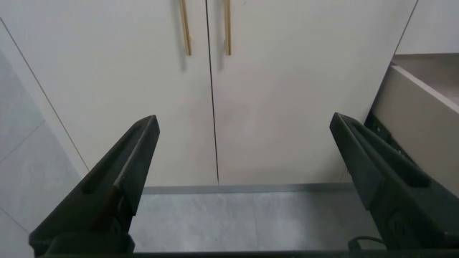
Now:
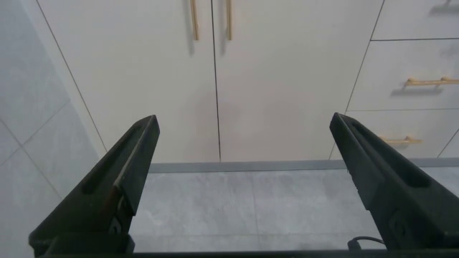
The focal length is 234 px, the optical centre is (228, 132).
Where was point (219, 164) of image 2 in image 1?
[216, 187]
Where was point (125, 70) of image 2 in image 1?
[107, 88]
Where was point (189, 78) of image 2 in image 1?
[182, 97]
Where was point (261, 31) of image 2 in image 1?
[266, 43]
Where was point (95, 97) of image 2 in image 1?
[73, 117]
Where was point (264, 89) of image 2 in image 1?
[268, 109]
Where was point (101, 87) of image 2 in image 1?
[80, 107]
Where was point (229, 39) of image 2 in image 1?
[227, 54]
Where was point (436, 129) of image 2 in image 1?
out of view
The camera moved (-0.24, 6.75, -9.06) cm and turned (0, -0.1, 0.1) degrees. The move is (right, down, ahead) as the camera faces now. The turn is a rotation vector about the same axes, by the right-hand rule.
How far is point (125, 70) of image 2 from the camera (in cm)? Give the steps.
Match in image 1: (107, 88)
Lens distortion: small
Without the rotation = (107, 88) rotated by (0, 0.1, -0.1) degrees = (107, 88)
Shift in x = 107 − 125 = -18 px
Pixels from centre = 107 − 228 = -121 px
Depth = (focal length × move right − pixels from centre × move ahead) / shift = (234 × (-0.24) − (-121) × (-9.06)) / (-18) = (-56.16 − 1096.26) / (-18) = -1152.42 / (-18) = 64.0 cm
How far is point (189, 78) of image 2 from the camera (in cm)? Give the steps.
Match in image 1: (182, 97)
Lens distortion: small
Without the rotation = (182, 97) rotated by (0, 0.1, -0.1) degrees = (182, 97)
Shift in y = 97 − 78 = 19 px
Pixels from centre = 97 − 132 = -35 px
Depth = (focal length × move down − pixels from centre × move ahead) / shift = (234 × 6.75 − (-35) × (-9.06)) / 19 = (1579.5 − 317.1) / 19 = 1262.4 / 19 = 66.4 cm
